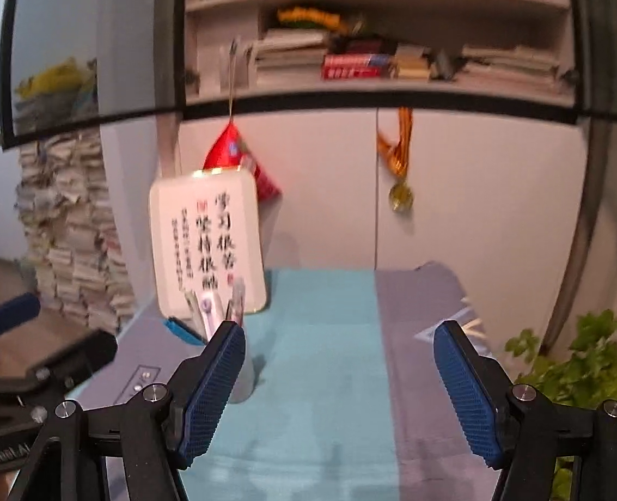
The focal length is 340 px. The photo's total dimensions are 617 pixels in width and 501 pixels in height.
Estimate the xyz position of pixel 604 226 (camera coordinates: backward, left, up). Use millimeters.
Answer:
(-605, -749, 54)

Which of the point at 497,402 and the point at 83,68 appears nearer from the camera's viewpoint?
the point at 497,402

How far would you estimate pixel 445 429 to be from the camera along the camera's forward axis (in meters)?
0.308

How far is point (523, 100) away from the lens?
0.600 meters

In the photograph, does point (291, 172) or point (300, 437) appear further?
point (291, 172)

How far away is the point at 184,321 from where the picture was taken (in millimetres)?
531

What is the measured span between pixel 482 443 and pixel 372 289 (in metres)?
0.531

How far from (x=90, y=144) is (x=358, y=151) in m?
0.877

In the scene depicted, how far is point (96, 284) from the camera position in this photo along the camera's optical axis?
1187 mm

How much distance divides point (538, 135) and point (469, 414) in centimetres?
77.3

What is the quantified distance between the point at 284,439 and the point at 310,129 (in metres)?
0.629

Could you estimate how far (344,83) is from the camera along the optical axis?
68.4cm

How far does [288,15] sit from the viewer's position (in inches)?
28.14

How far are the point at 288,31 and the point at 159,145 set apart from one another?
0.440 metres

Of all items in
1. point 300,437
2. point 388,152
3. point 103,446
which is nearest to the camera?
point 103,446

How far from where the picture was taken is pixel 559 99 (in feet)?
1.868

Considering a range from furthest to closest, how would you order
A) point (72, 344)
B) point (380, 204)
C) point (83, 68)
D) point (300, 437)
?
point (83, 68) > point (380, 204) > point (300, 437) > point (72, 344)

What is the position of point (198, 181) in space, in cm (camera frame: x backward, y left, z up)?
(-53.8, 18.8, 11.4)

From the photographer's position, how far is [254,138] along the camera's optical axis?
0.763m

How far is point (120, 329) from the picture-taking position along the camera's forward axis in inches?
49.34

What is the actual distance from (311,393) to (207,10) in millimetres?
925

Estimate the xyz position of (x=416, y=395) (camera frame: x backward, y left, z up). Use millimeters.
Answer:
(-361, -126, -176)

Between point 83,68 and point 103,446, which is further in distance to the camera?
point 83,68
